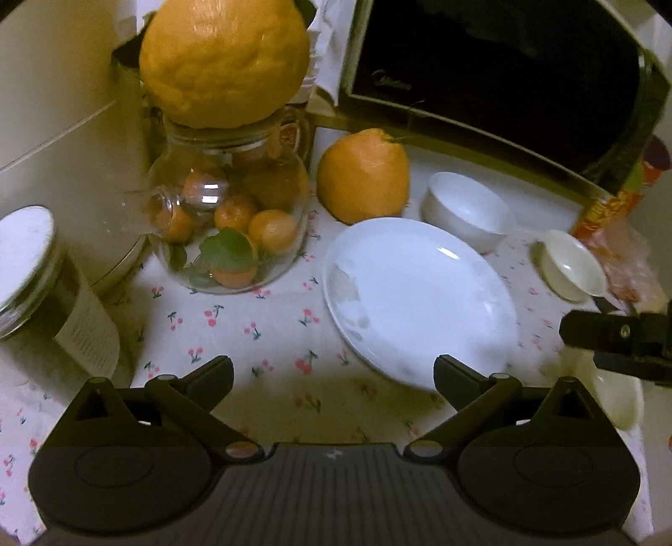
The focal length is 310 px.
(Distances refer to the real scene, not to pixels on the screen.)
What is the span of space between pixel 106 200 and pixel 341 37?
276 millimetres

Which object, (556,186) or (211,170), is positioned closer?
(211,170)

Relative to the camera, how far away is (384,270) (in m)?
0.267

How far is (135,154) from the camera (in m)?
0.181

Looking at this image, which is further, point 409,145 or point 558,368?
point 409,145

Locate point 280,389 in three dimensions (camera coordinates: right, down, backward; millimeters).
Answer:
(-33, 66, -187)

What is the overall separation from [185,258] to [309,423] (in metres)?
0.141

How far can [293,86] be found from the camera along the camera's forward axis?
140mm

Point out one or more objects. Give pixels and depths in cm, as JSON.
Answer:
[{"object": "large bumpy orange citrus fruit", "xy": [363, 177], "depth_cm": 25.9}, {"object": "paper label", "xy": [90, 337], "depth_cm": 12.2}, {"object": "round white shallow plate", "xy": [420, 294], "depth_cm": 26.0}]

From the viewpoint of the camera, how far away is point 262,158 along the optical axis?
190mm

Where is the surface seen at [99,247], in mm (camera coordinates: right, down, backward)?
(-155, -25, -164)

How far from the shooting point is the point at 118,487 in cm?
3.9

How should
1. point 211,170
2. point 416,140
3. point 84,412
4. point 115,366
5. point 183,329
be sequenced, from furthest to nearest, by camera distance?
point 416,140 → point 183,329 → point 211,170 → point 115,366 → point 84,412

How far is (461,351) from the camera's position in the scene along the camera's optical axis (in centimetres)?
23.2

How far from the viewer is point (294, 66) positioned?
0.409 ft

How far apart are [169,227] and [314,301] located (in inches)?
4.63

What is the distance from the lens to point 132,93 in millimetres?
148

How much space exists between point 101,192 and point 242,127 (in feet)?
0.329
